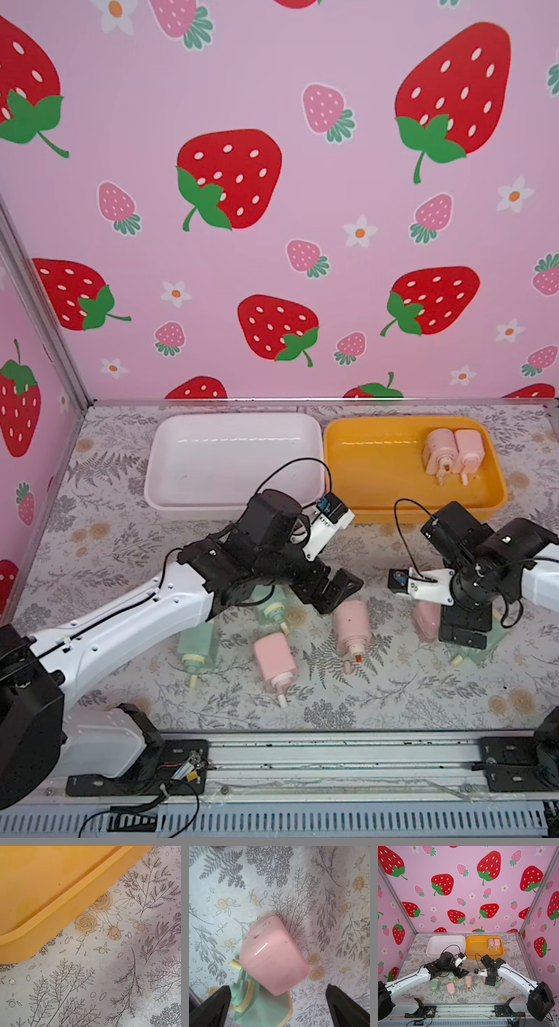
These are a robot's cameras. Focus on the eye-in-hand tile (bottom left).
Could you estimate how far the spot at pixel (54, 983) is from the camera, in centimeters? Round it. around 27 cm
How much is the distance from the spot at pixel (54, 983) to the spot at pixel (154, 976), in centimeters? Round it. around 11 cm
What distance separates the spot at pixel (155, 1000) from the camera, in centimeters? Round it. around 25 cm
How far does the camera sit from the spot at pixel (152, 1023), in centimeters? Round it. around 24 cm
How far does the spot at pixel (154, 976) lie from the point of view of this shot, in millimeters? around 261 mm
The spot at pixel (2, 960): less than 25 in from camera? yes
